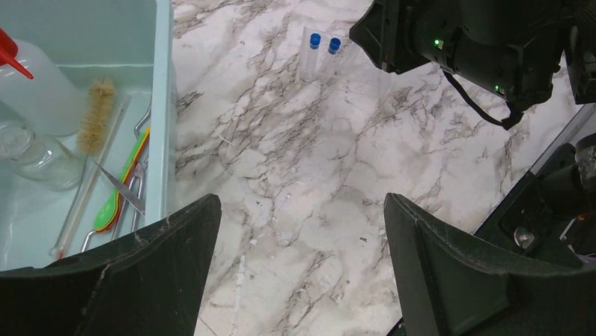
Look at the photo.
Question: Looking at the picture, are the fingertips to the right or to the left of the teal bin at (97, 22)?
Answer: right

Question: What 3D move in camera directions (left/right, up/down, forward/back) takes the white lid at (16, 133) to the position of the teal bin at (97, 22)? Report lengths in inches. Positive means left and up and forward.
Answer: [-1.8, 4.6, 1.6]

